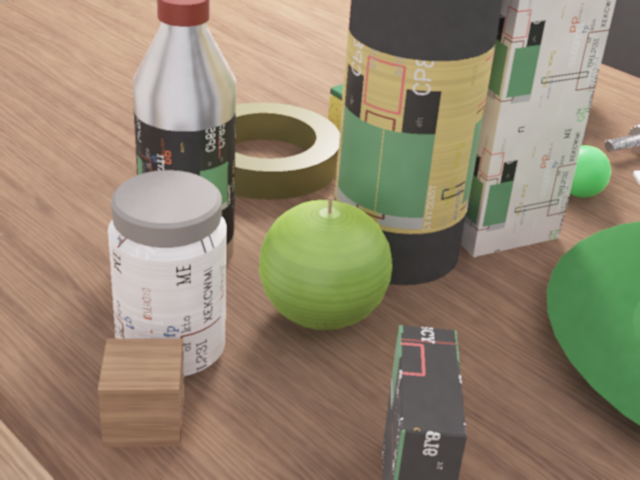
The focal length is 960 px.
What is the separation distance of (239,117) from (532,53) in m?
0.263

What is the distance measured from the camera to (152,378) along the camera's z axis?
0.476 metres

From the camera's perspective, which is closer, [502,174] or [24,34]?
[502,174]

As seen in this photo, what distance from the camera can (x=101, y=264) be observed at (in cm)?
62.1

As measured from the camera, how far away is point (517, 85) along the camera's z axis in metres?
0.587

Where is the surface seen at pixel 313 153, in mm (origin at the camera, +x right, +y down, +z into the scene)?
(-5, -64, 713)

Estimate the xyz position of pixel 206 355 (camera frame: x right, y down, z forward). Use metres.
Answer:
(-0.063, 0.064, 0.530)

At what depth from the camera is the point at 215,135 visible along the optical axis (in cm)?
56.8

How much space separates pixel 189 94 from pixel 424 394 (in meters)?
0.233

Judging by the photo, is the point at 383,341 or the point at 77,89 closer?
the point at 383,341

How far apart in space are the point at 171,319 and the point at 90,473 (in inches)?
3.43

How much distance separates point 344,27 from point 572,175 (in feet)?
1.357

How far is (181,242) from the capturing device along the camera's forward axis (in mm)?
483

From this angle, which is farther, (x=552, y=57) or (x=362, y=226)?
(x=552, y=57)

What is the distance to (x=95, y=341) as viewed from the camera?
0.557m

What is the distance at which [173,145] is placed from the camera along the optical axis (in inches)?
22.18

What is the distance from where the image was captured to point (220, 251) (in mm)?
504
